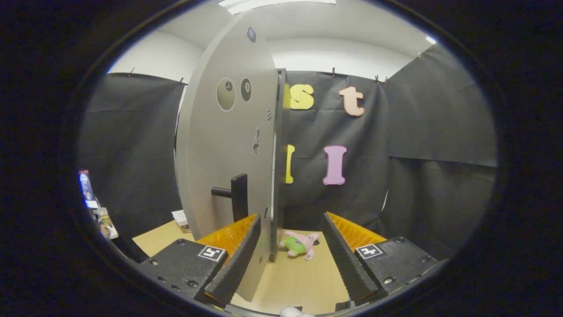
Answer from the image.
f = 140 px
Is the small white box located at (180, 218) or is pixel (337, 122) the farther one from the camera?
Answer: That's pixel (337, 122).
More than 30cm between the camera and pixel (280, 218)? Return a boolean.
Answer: true
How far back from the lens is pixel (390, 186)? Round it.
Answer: I'd say 90cm.
